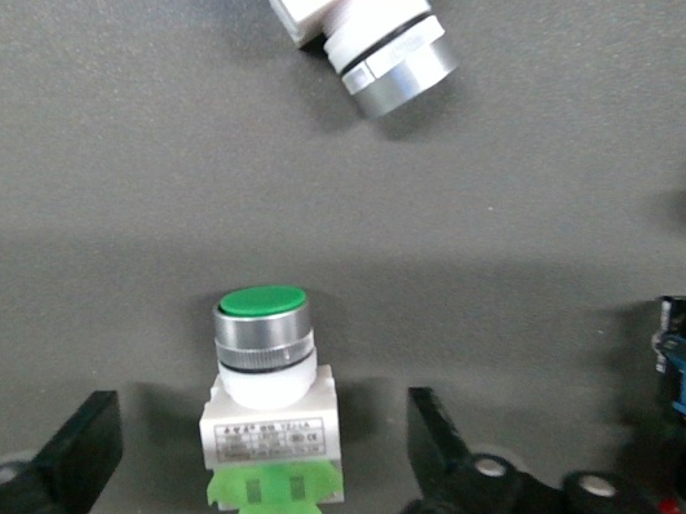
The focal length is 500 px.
<question>Is 2.2 cm more than the distance from the fingertips to the green button at (264,415)?</question>
<answer>no</answer>
